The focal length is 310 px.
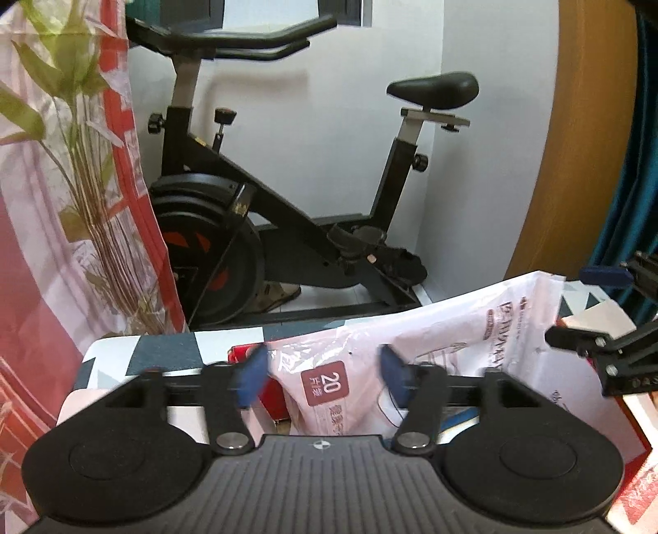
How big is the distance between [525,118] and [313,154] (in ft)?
2.252

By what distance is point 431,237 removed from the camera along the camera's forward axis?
1169 millimetres

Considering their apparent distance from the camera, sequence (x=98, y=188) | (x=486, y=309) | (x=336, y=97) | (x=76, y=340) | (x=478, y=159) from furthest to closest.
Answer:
(x=336, y=97)
(x=478, y=159)
(x=98, y=188)
(x=76, y=340)
(x=486, y=309)

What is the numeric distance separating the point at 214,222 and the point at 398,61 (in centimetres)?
80.6

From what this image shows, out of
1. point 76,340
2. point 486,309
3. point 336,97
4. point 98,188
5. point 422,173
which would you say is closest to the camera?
point 486,309

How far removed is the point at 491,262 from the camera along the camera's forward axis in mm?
804

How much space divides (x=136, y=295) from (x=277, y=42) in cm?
52.9

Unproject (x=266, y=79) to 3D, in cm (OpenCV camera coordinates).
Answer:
(-18.0, -63.2, 81.9)

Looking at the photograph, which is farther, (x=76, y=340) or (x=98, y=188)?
(x=98, y=188)

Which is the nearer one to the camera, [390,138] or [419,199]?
[390,138]

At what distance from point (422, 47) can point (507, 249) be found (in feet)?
2.448

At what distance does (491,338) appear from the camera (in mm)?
240

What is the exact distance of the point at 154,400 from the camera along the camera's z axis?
72mm

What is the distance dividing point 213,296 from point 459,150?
3.023 ft

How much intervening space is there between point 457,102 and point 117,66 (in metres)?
0.753

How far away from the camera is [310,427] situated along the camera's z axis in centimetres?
20.8

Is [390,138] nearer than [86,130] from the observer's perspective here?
No

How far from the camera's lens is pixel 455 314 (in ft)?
0.745

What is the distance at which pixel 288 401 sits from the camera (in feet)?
0.691

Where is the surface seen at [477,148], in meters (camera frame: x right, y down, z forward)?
(0.467, -0.394, 0.791)

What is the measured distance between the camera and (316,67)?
32.37 inches

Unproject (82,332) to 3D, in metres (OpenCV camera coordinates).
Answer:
(-0.351, 0.080, 0.342)

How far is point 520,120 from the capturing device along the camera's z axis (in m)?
0.577
